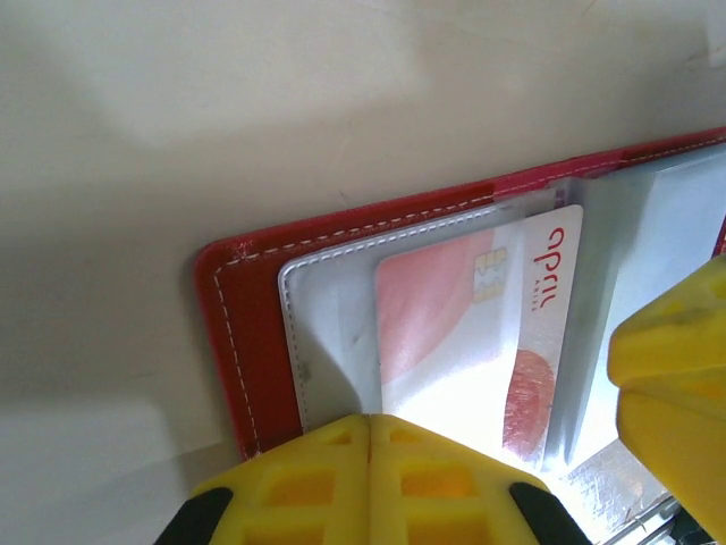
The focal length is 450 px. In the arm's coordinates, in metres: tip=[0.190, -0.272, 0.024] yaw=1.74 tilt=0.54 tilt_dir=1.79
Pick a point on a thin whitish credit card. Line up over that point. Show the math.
Thin whitish credit card: at (472, 305)
Where the gripper would land: (353, 416)
Gap right in the image ≈ 0.024 m
Gap up in the image ≈ 0.025 m
Image right, in the arm's axes = (cos(yaw), sin(yaw)) = (cos(1.74), sin(1.74)) = (-0.168, 0.986)
Image up, in the arm's axes = (-sin(yaw), cos(yaw)) = (-0.986, -0.168)
Move = gap right × image right + gap up × image up = 0.024 × (-0.168, 0.986) + 0.025 × (-0.986, -0.168) = (-0.029, 0.019) m
New position = tip + move = (0.190, -0.272) + (-0.029, 0.019) = (0.161, -0.253) m
Length of the move = √((-0.029)² + 0.019²) = 0.035 m
Lined up before the move (within 0.02 m)? 0.035 ≥ 0.02, so no
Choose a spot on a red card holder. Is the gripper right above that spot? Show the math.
Red card holder: at (238, 267)
Where the gripper would land: (353, 416)
Gap right in the image ≈ -0.021 m
Gap up in the image ≈ 0.042 m
Image right, in the arm's axes = (cos(yaw), sin(yaw)) = (cos(1.74), sin(1.74)) = (-0.168, 0.986)
Image up, in the arm's axes = (-sin(yaw), cos(yaw)) = (-0.986, -0.168)
Move = gap right × image right + gap up × image up = -0.021 × (-0.168, 0.986) + 0.042 × (-0.986, -0.168) = (-0.038, -0.028) m
New position = tip + move = (0.190, -0.272) + (-0.038, -0.028) = (0.152, -0.300) m
Length of the move = √((-0.038)² + (-0.028)²) = 0.047 m
Lined up (within 0.02 m)? 0.047 ≥ 0.02, so no
